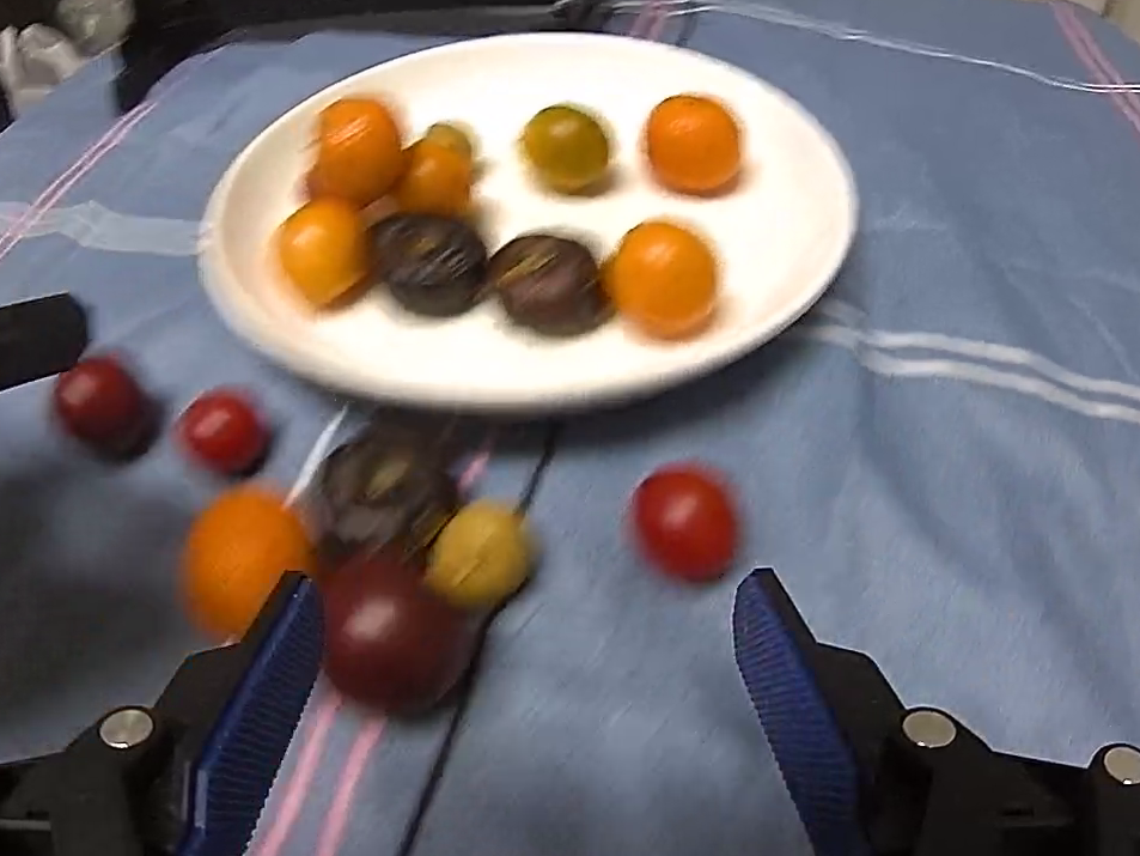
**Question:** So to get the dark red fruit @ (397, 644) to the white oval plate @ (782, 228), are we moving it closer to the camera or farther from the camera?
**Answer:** Farther.

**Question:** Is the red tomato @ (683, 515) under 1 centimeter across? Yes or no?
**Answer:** No.

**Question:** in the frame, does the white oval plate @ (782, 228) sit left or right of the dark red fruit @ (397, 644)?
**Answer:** Right.

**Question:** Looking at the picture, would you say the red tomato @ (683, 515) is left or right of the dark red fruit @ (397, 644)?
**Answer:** Right.

